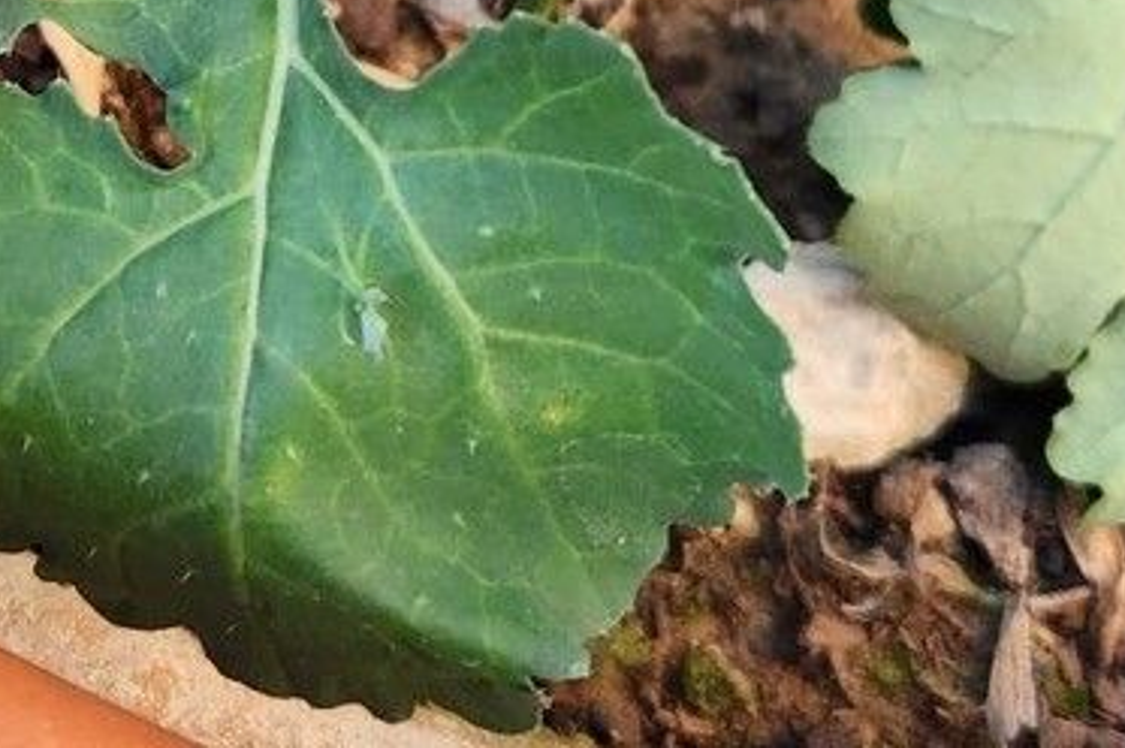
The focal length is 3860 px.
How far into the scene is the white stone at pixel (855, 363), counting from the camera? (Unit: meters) 0.339
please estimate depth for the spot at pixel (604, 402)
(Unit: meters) 0.296
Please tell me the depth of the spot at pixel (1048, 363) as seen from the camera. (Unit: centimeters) 33.6
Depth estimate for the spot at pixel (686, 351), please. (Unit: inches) 11.6
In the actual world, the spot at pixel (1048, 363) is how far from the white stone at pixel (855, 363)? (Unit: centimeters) 1.7
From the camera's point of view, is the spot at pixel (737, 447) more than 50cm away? no
